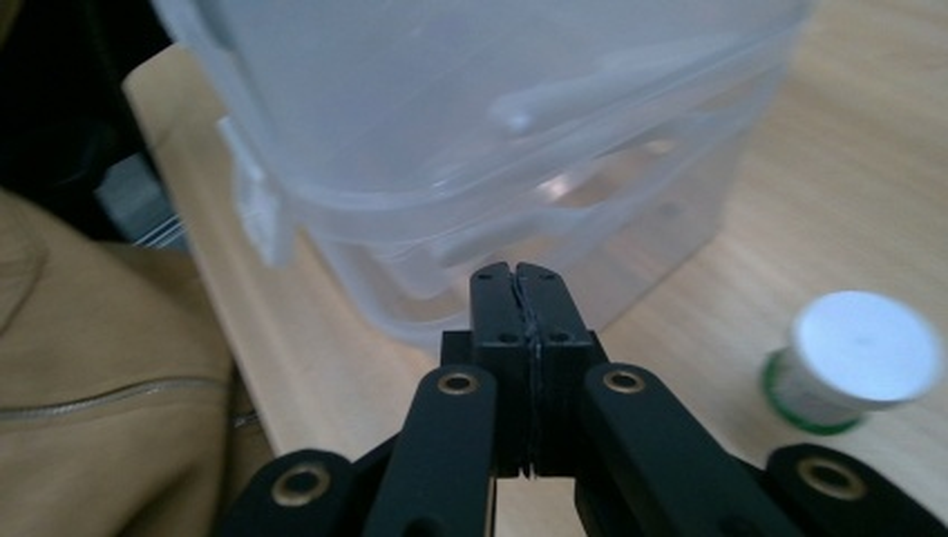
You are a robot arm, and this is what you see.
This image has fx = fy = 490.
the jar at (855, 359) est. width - 41 mm
